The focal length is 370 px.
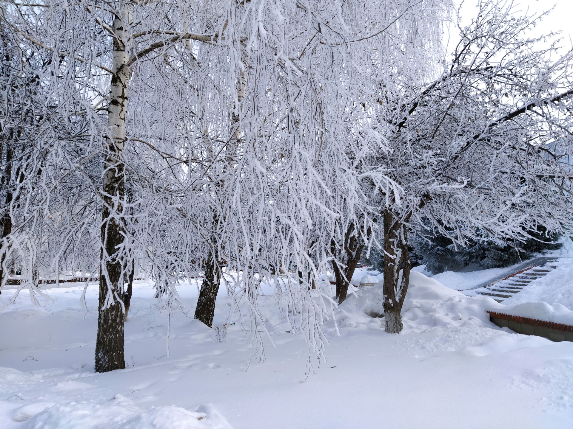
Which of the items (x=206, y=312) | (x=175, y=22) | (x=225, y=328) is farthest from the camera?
(x=206, y=312)

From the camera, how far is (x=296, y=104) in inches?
106

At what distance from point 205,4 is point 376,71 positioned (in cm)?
223

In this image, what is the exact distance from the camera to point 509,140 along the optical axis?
18.3ft

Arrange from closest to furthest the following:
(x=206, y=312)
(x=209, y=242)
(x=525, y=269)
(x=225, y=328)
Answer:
(x=209, y=242)
(x=225, y=328)
(x=206, y=312)
(x=525, y=269)

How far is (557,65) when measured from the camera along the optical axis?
17.0ft

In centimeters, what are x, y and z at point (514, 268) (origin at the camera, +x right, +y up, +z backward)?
(925, -219, -1511)

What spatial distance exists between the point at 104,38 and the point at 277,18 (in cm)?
414

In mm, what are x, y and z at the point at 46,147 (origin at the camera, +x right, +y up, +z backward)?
(-2155, 604, -3350)

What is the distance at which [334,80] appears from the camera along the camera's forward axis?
9.00ft

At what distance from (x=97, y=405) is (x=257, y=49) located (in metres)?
2.76

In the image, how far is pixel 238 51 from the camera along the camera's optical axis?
254cm

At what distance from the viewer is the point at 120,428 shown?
2.27 meters

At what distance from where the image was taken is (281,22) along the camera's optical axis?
6.36ft

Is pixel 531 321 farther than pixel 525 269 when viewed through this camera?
No

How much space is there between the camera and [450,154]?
5.90m

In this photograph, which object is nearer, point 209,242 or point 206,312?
point 209,242

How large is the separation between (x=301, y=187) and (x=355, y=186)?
0.74 meters

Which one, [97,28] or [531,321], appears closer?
[97,28]

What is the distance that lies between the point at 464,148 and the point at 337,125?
3.53 metres

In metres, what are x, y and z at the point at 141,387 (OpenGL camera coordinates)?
(-1.46, -1.74, -3.75)

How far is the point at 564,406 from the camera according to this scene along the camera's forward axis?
318cm

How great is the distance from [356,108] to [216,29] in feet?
5.58
